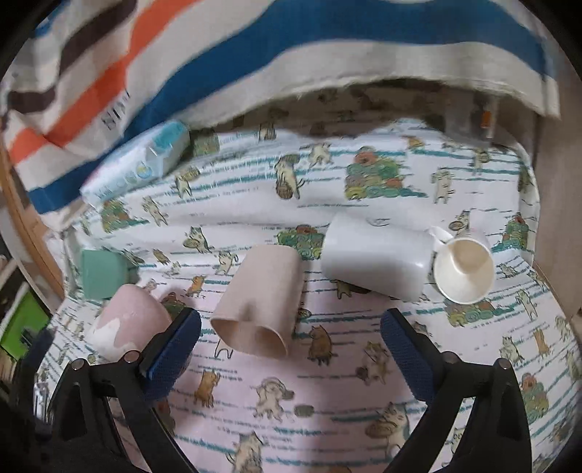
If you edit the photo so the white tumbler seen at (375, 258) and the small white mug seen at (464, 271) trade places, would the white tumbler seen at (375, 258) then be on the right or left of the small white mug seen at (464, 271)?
right
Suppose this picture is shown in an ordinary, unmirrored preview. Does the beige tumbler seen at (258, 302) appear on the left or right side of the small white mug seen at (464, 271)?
left
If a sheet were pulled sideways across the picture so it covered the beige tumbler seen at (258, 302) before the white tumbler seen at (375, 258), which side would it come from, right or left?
left
